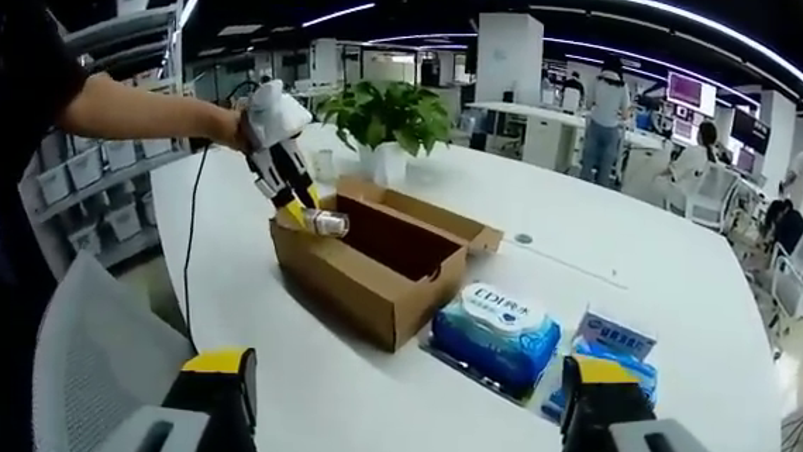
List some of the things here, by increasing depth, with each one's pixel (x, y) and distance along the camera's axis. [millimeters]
1. blue wet wipes pack: [552, 406]; 252 mm
2. blue wet wipes pack: [509, 341]; 293 mm
3. brown cardboard box: [402, 258]; 496 mm
4. green potted plant: [389, 123]; 760 mm

